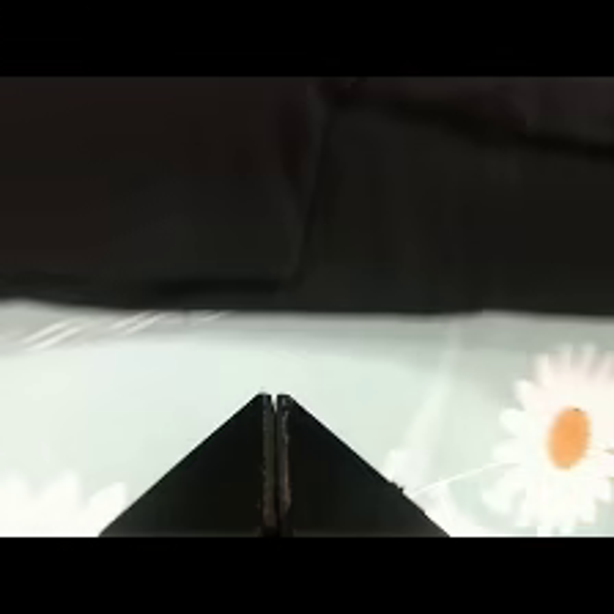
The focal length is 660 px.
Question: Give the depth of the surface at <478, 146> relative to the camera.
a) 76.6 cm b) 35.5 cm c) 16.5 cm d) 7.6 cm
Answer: b

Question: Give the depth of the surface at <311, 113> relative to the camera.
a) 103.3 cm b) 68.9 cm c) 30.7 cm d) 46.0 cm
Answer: c

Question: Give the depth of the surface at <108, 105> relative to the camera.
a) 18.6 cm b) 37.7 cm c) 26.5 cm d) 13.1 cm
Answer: c

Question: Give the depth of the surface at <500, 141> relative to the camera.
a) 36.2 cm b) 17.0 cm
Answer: a

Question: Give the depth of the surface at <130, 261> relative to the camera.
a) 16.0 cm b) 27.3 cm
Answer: b

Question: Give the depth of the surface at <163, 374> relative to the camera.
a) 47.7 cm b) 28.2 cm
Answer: b

